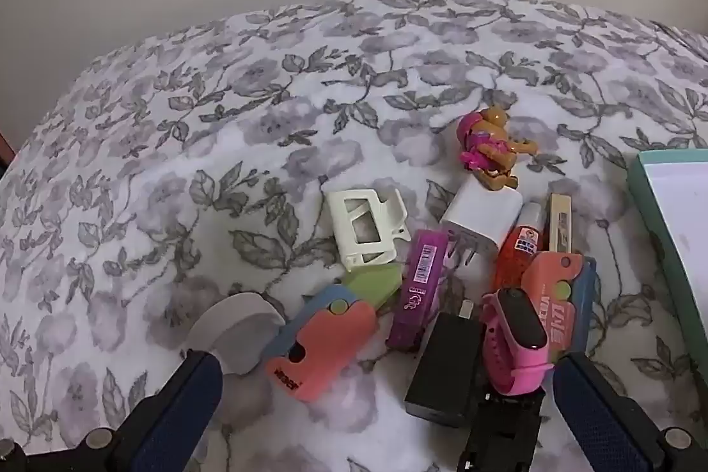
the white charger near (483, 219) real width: 1.6 in.
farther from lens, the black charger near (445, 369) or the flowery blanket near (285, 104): The flowery blanket.
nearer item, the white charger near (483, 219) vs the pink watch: The pink watch.
